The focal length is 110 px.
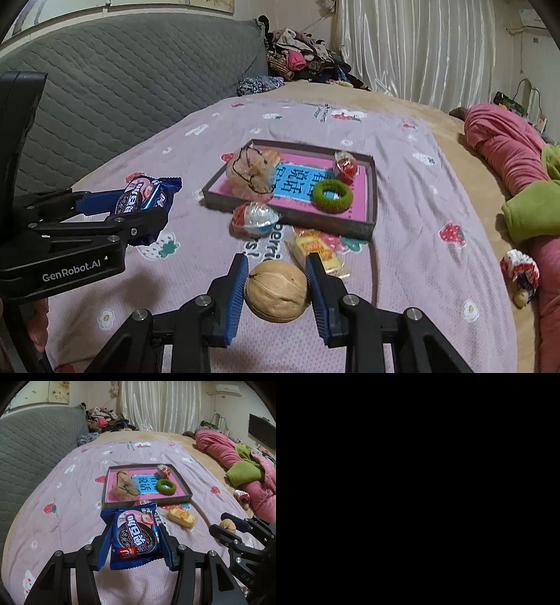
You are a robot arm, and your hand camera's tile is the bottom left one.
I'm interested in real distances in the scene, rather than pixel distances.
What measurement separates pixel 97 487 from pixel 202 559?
1.358 feet

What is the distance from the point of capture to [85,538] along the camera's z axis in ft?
0.815

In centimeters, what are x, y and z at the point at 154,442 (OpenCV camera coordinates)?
(16.3, -52.6, 87.0)

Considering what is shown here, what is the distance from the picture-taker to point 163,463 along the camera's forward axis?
1.613ft

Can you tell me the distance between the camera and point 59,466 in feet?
1.765

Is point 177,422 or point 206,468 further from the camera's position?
point 177,422

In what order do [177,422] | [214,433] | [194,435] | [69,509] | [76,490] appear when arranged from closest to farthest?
[69,509] → [76,490] → [214,433] → [194,435] → [177,422]

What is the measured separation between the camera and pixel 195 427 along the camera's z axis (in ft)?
7.305

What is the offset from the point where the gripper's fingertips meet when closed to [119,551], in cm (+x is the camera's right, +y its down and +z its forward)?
(-1.6, 1.8, -3.3)

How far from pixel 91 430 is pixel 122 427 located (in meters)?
0.575

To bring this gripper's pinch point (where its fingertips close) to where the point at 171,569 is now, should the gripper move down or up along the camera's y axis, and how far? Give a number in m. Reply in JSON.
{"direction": "down", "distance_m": 0.017}

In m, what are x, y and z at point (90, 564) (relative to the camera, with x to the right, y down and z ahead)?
(-0.033, 0.047, 0.062)

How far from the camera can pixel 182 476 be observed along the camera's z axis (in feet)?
1.536

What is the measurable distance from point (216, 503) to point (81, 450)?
0.973m

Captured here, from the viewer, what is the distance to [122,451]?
2.173ft

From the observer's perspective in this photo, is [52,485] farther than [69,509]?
Yes

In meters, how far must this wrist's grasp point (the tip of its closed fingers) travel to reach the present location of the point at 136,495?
0.226

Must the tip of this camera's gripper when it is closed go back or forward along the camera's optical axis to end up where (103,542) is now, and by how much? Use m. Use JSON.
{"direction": "back", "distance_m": 0.044}

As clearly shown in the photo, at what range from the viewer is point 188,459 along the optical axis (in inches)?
23.99

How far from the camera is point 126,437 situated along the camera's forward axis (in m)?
1.075

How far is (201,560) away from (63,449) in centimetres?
111.6

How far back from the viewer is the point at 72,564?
59mm

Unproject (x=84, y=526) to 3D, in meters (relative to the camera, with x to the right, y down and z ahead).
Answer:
(-0.151, 0.079, 0.278)

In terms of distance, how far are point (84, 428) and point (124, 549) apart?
5.445 feet

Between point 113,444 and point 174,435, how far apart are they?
102.5 cm

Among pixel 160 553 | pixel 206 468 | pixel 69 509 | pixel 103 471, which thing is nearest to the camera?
pixel 160 553
